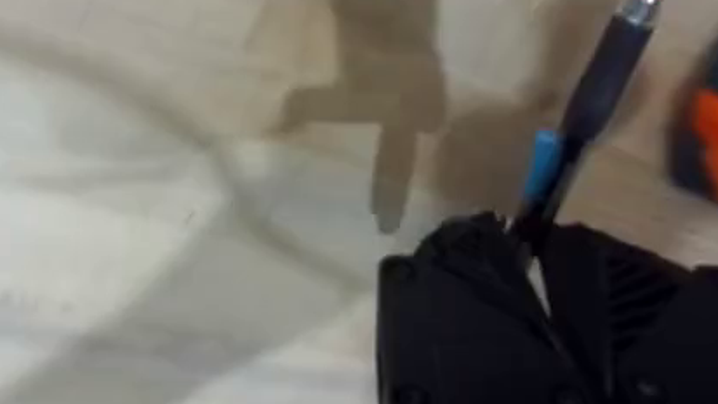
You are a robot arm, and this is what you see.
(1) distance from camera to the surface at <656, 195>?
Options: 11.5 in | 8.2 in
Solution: 11.5 in
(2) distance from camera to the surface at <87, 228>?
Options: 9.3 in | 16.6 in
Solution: 9.3 in
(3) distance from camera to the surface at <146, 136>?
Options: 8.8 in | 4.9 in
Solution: 8.8 in
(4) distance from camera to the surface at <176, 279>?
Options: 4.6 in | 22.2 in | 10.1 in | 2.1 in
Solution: 10.1 in
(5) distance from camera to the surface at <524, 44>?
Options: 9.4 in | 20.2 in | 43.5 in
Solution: 9.4 in
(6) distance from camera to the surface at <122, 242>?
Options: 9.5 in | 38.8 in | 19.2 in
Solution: 9.5 in
